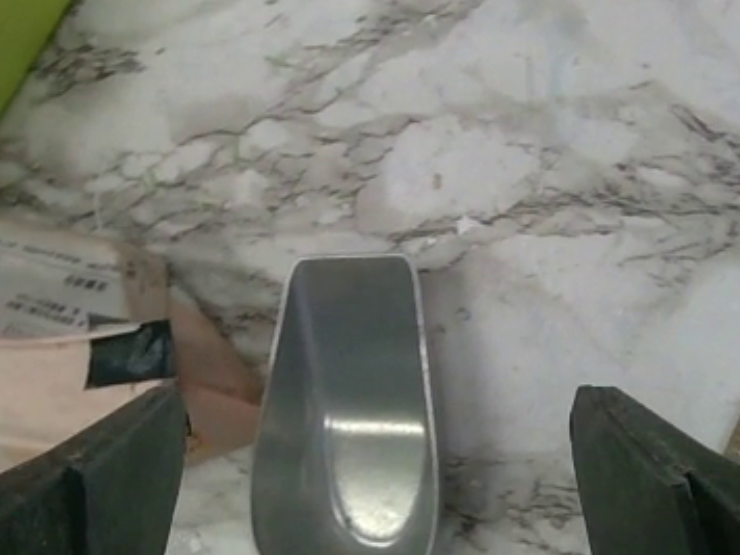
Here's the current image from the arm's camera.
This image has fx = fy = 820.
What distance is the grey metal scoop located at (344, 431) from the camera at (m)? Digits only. 0.356
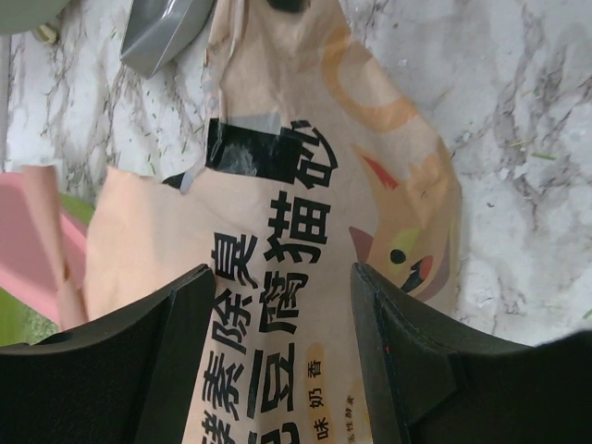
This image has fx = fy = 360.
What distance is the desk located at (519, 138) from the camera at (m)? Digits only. 0.256
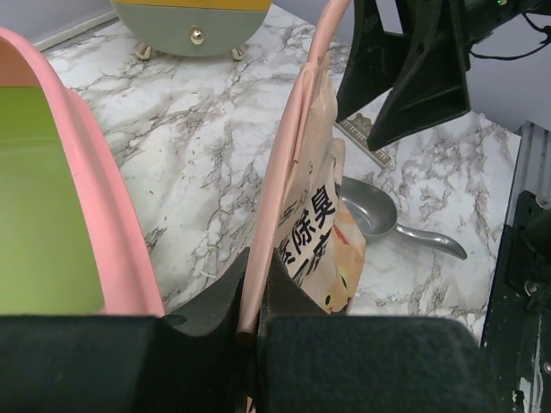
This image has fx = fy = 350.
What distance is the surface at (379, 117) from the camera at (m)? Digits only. 0.277
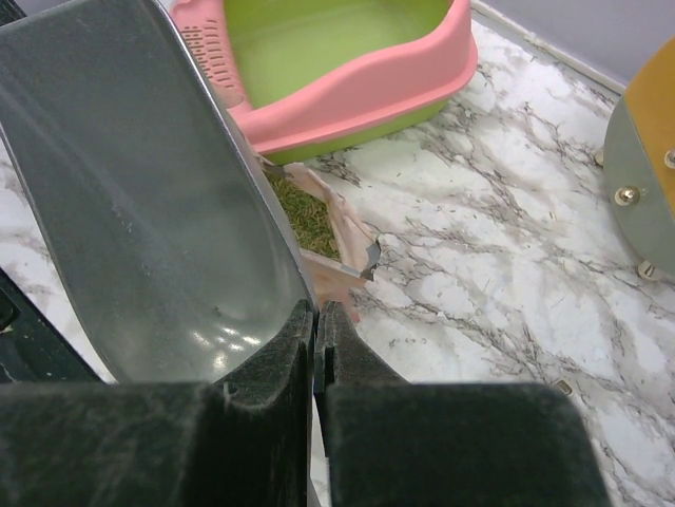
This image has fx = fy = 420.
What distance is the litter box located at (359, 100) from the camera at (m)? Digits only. 0.453
